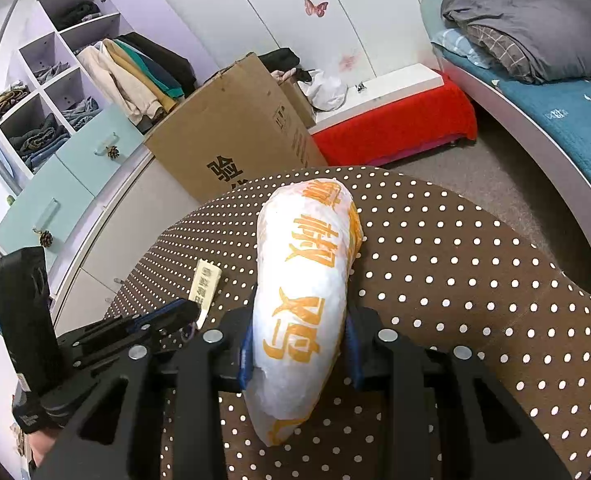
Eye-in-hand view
Q1. How far is the surface at <149, 179> from me, looking through this camera?
A1. 805mm

Q2. What is the depth value of the surface at <379, 78>?
A2. 1070mm

Q3. Which object, the surface at <312, 85> or the surface at <265, 236>, has more distance to the camera?
A3. the surface at <312, 85>

Q4. quick check: the surface at <417, 85> or the surface at <351, 326> closer to cam?
A4. the surface at <351, 326>

Q5. Less than 81mm from the camera: is that where the surface at <342, 232> is?
A5. no

Q6. Based on this photo, what's the distance between the surface at <417, 85> and the surface at <312, 85>?
A6. 487mm

